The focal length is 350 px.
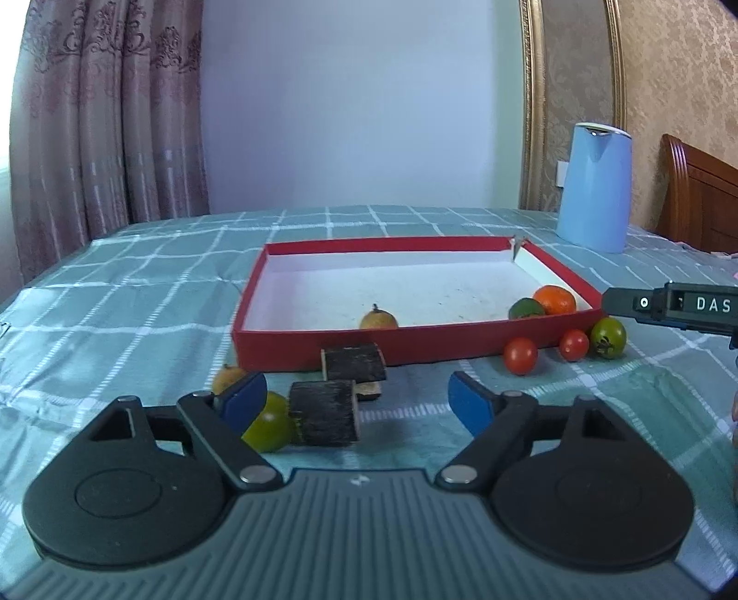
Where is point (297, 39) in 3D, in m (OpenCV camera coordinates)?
(-0.223, -0.904, 0.972)

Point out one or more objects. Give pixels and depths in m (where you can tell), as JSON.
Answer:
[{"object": "green tomato", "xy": [270, 427], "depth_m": 0.150}, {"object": "red box", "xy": [461, 343], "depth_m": 0.224}, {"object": "small brown fruit", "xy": [377, 319], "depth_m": 0.239}, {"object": "blue kettle", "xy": [595, 226], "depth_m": 0.485}, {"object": "green fruit", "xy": [527, 309], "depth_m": 0.248}, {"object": "wooden chair", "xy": [696, 203]}]

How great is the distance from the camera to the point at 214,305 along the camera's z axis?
12.02 inches

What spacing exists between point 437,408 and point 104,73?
1.05 metres

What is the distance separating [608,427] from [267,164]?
129.4 centimetres

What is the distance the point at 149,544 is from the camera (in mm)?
36

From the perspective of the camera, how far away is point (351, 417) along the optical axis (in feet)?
0.51

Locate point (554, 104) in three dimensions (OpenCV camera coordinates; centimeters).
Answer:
(62.3, -60.1, 84.6)

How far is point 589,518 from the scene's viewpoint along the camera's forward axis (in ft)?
0.13

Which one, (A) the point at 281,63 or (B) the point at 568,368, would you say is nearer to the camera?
(B) the point at 568,368

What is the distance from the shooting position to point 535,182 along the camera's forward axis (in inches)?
37.57

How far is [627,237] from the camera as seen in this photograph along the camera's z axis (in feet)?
1.94

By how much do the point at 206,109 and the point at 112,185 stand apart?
568 mm

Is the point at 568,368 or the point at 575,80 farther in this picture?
the point at 575,80

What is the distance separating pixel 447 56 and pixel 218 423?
1234 mm

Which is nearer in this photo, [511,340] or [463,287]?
[511,340]

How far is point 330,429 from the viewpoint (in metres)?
0.15

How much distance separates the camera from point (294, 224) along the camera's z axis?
559 mm
